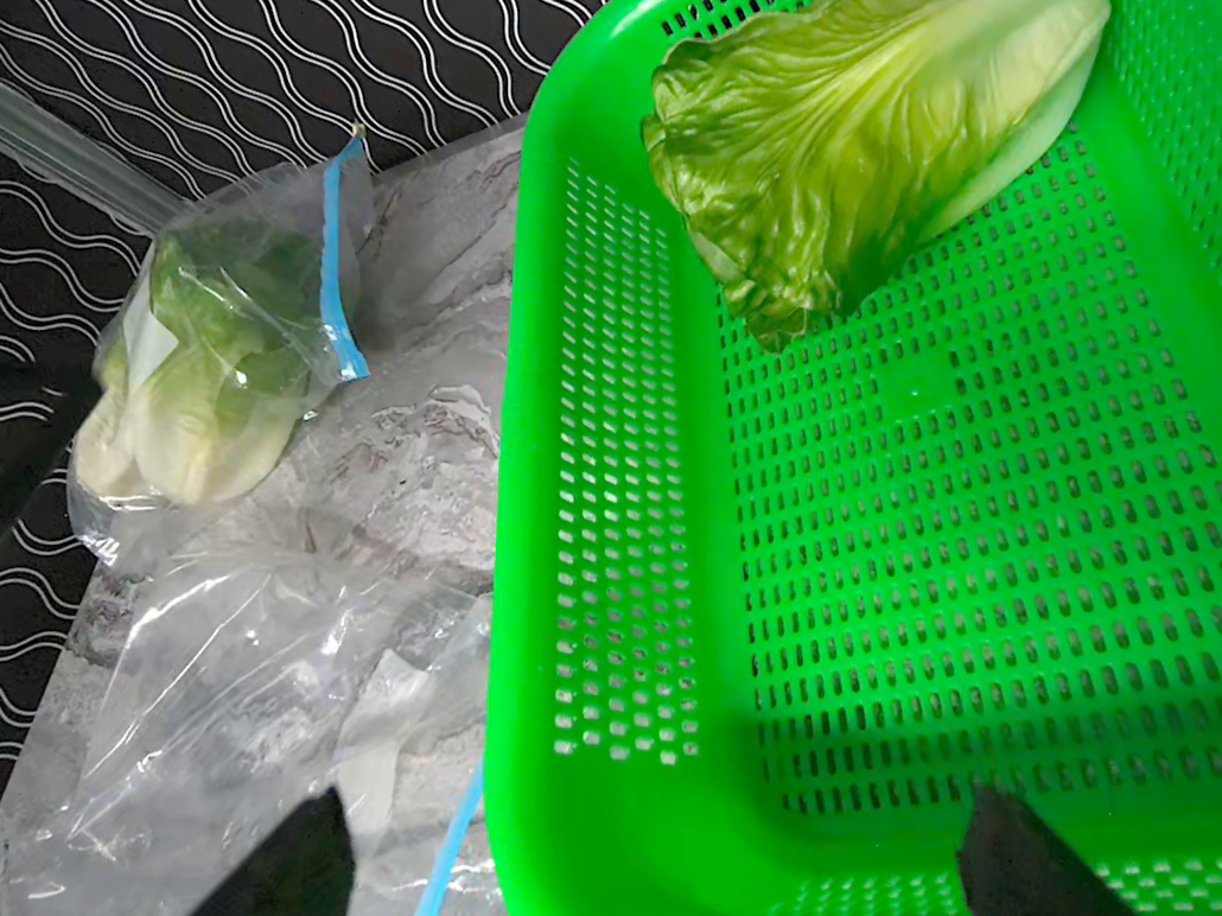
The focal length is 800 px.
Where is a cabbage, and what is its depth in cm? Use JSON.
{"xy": [852, 119], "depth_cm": 26.4}
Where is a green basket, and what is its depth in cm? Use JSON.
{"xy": [1200, 529], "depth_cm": 24.0}
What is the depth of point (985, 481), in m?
0.28
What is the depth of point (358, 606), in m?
0.45
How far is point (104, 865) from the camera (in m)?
0.47
